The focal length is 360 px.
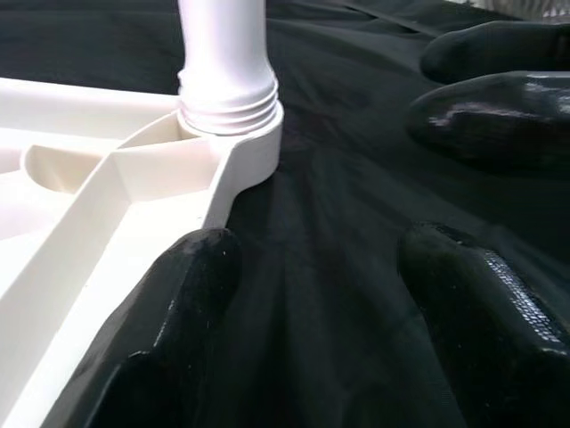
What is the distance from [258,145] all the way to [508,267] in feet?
0.415

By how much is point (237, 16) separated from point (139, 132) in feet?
0.226

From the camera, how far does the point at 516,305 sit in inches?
2.38

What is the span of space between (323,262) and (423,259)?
7.1cm

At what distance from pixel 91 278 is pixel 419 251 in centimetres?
13.2

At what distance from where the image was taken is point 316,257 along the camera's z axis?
0.156 meters

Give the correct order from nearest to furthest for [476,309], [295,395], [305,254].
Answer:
[476,309] < [295,395] < [305,254]

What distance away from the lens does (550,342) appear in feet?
0.180

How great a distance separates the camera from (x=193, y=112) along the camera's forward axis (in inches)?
6.61

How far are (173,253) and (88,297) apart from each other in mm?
89

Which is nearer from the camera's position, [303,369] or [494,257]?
[494,257]

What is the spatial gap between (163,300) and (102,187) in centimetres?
11.1

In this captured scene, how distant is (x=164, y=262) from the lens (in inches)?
2.97

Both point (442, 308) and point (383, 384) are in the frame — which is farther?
point (383, 384)

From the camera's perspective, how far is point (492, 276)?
0.216 ft

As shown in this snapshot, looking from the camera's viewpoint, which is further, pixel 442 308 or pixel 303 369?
pixel 303 369

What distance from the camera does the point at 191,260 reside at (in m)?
0.075

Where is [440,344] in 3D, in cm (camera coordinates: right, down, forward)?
(3.3, 2.9, 7.9)

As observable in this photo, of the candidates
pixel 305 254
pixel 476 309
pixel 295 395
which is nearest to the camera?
pixel 476 309

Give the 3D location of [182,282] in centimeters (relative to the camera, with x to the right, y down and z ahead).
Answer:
(-2.0, 1.3, 6.8)

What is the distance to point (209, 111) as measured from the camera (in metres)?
0.164

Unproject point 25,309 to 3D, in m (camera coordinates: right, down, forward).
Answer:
(-0.086, 0.032, 0.118)

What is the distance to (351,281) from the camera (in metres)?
0.146
